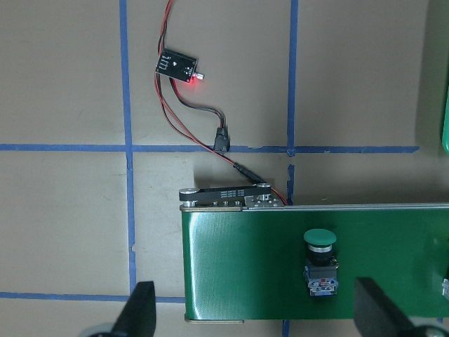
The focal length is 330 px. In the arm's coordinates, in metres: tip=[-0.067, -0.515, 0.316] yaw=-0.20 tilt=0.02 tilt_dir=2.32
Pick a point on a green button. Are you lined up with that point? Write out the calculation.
Green button: at (317, 236)
Going straight down, the gripper lands at: (241, 192)
Error right in the image ≈ 0.094 m
Error up in the image ≈ -0.052 m
Image right, in the arm's axes = (cos(yaw), sin(yaw)) = (cos(-0.20), sin(-0.20)) = (0.980, -0.199)
Image up, in the arm's axes = (-sin(yaw), cos(yaw)) = (0.199, 0.980)
Move = error right * image right + error up * image up = 0.094 * (0.980, -0.199) + (-0.052) * (0.199, 0.980) = (0.082, -0.070) m
Target = tip + move = (-0.067, -0.515) + (0.082, -0.070) = (0.015, -0.585) m
Length of the move = sqrt(0.082^2 + (-0.070)^2) = 0.108 m
Lined up (within 0.02 m)? 0.108 >= 0.02, so no
